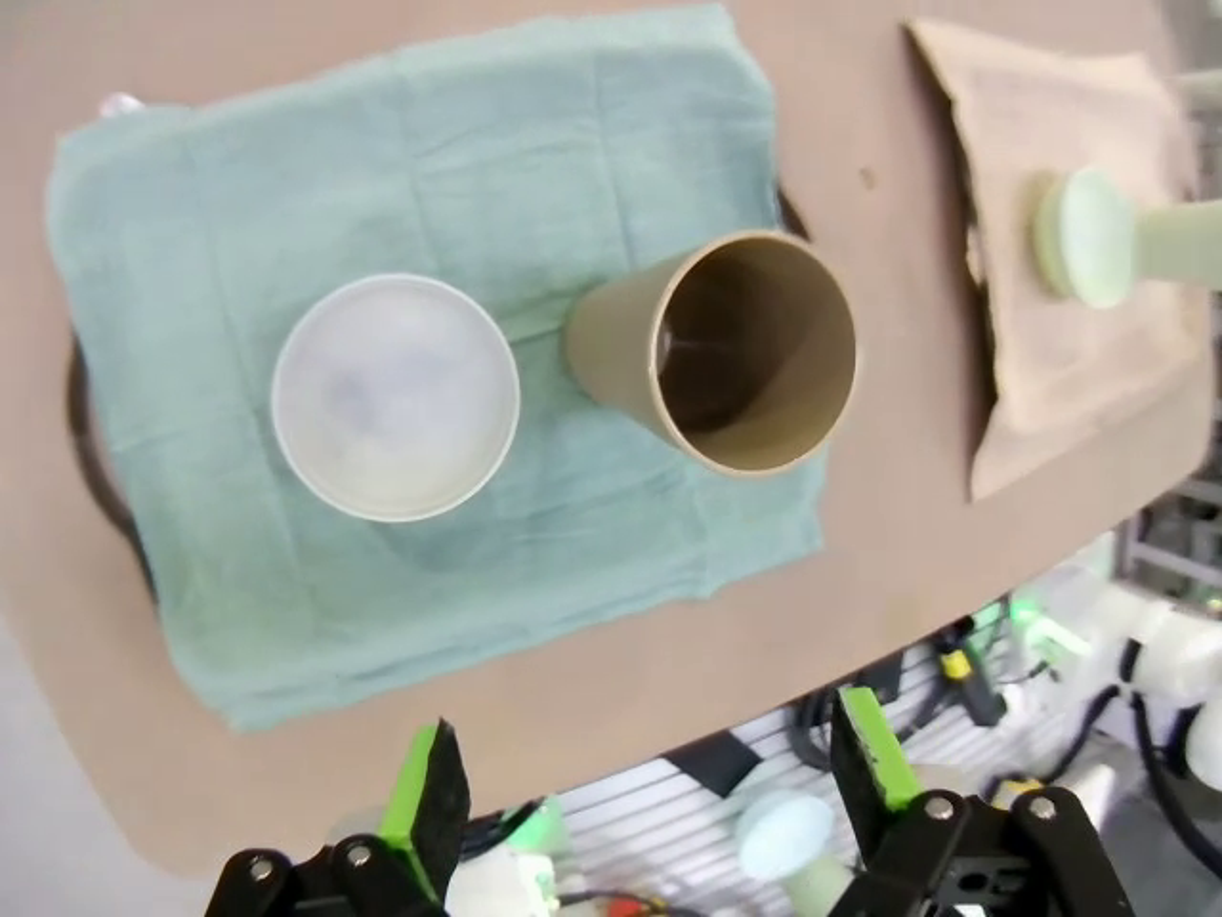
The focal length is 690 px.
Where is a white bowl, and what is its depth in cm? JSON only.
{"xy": [396, 396], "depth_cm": 34.3}
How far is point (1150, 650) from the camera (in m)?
0.622
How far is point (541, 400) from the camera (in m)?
0.394
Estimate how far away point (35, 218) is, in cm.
26.0
